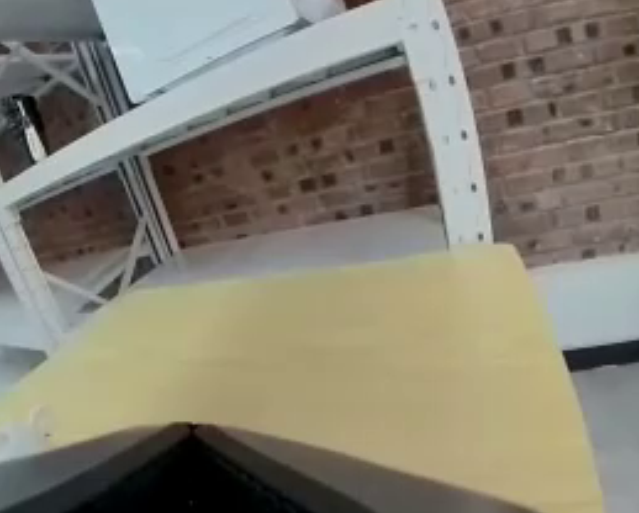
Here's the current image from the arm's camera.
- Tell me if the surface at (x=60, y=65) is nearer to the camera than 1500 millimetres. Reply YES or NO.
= YES.
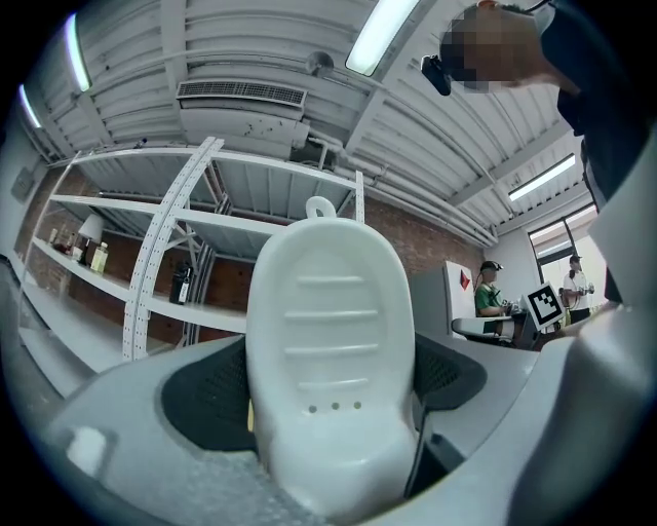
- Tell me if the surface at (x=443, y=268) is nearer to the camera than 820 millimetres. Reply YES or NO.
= NO.
